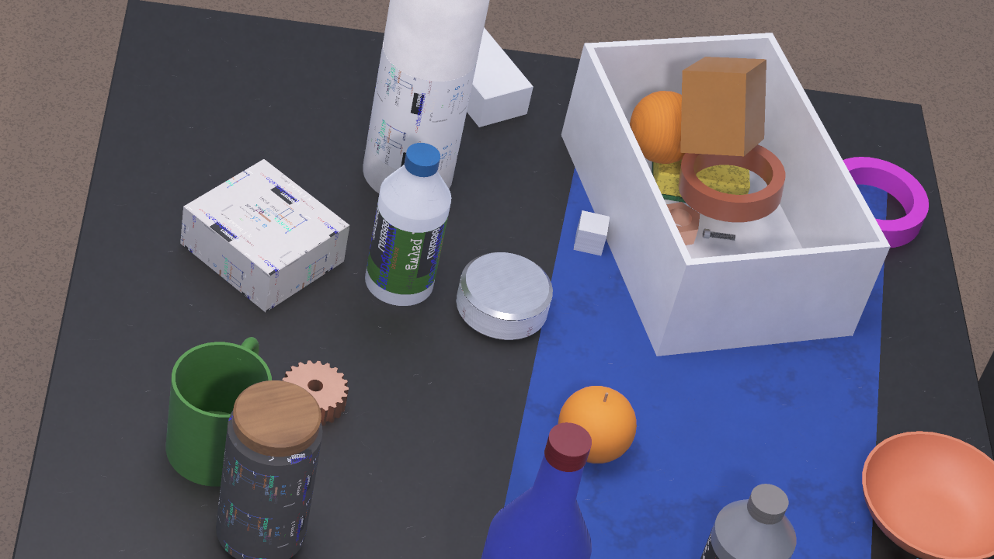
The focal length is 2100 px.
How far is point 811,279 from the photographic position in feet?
6.24

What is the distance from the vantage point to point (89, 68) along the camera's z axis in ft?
9.97

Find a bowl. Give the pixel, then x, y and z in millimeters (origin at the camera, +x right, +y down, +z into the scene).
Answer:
(932, 495), at (384, 191, 1853)

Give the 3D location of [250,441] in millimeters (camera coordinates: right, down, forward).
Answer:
(-186, 122, 1582)

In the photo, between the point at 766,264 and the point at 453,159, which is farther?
the point at 453,159

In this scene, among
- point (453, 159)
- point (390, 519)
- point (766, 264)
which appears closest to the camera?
point (390, 519)

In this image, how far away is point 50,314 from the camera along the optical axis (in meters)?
2.70

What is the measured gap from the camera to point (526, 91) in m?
2.10

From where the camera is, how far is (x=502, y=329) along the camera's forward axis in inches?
74.32

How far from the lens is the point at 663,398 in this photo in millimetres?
1886

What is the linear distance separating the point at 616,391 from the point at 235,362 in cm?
32.8

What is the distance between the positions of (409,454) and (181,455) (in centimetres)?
19.8

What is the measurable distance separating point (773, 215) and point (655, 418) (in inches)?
12.22

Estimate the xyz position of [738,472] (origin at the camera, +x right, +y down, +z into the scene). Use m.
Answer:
(0.211, 0.169, 1.839)

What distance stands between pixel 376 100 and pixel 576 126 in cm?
22.2

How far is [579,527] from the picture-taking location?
1.49 metres

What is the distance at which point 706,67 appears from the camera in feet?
6.42

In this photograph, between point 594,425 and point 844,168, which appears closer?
point 594,425
